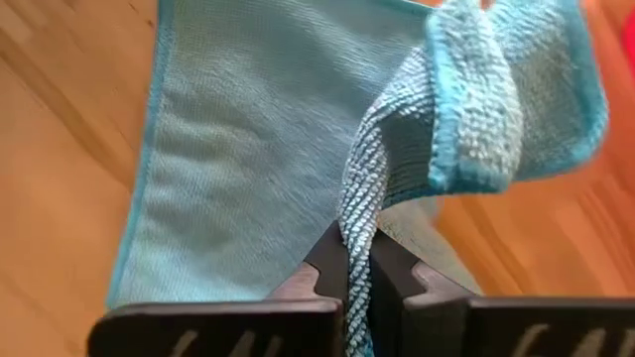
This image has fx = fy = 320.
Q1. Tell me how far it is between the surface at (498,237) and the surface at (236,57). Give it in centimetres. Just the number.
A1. 18.5

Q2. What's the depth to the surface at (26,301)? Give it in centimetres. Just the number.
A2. 17.4

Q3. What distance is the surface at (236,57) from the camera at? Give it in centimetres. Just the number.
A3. 16.9

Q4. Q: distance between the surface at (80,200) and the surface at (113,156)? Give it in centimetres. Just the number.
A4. 3.0

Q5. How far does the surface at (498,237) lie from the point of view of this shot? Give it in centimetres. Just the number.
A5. 19.5

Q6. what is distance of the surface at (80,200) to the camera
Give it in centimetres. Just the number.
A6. 17.0

